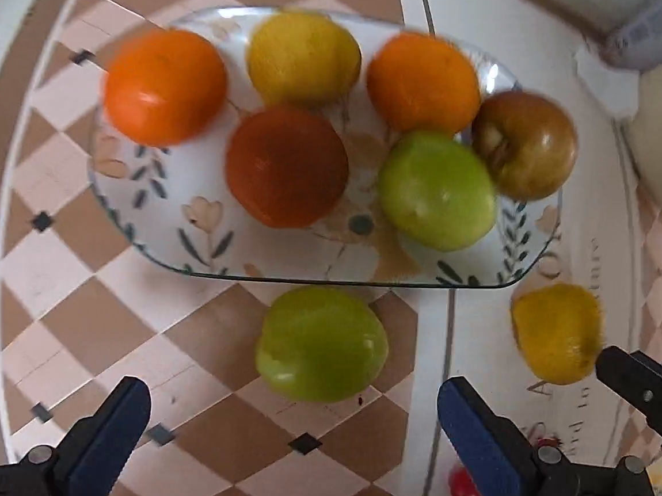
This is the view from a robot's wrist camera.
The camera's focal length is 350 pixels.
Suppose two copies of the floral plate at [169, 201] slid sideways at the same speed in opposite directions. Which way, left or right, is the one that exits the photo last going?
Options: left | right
right
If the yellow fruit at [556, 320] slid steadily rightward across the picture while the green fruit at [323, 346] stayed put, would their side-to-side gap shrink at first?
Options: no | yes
no
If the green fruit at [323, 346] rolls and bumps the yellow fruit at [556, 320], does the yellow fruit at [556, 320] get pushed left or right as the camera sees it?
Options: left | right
right
